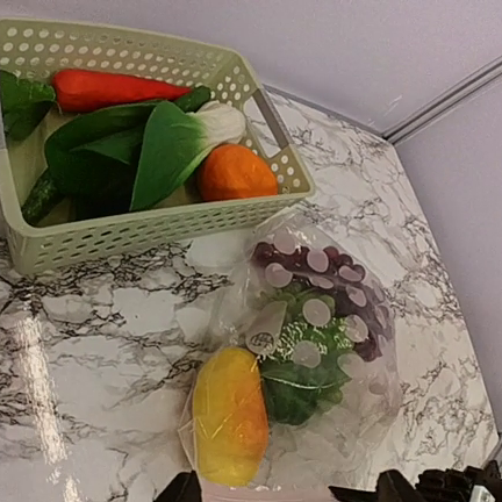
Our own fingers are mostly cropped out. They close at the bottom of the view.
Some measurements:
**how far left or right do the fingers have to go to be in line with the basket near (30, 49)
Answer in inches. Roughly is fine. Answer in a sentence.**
I need to move sideways to line up with the basket near (30, 49), and the move is 9 in left.

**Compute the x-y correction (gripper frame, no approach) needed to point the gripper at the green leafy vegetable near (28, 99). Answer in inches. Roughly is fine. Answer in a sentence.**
It's 8 in left and 5 in up in the gripper's frame.

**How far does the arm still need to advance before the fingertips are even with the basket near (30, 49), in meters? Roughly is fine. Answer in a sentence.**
Along where the gripper points, the separation between its tips and the basket near (30, 49) is 0.24 m.

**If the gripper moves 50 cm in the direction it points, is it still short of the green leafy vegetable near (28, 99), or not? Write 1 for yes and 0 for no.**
0

